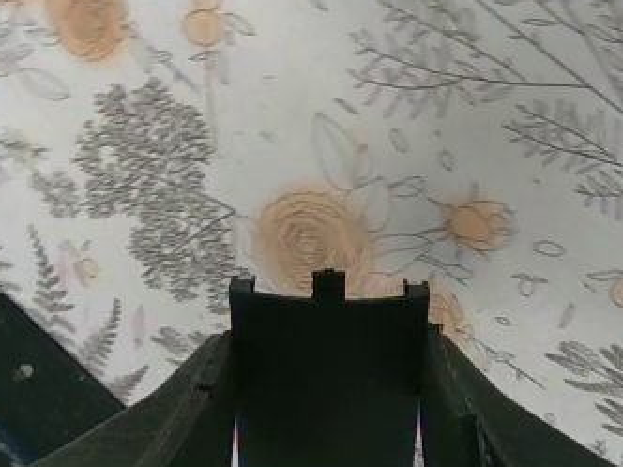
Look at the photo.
camera to the small black battery cover at (x=323, y=406) longer than camera to the spot at pixel (x=130, y=424)? Answer in JSON.
=> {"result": true}
If you stretched a string from the small black battery cover at (x=323, y=406) straight to the spot at pixel (x=348, y=278), how long would it be (cm)? Answer in JSON.
=> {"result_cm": 10.1}
how far away is the spot at pixel (x=188, y=374) from the camera in this shot
Measure in cm. Answer in JSON.
=> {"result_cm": 11.8}
Quick one: depth of the spot at pixel (x=121, y=119) (cm)? Answer in JSON.
=> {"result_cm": 25.4}
Give me the range from the camera to the spot at pixel (x=156, y=237). Measure in cm. Answer in JSON.
=> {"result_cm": 26.3}
Is the separation between the spot at pixel (x=348, y=278) and the camera under 54 cm? Answer in JSON.
=> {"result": true}
I'd like the distance from the camera to the spot at pixel (x=471, y=434). Measure in cm. Answer in JSON.
=> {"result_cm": 9.1}
Give me the range from the camera to the spot at pixel (x=171, y=413). Measure in cm. Answer in JSON.
=> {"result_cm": 10.0}
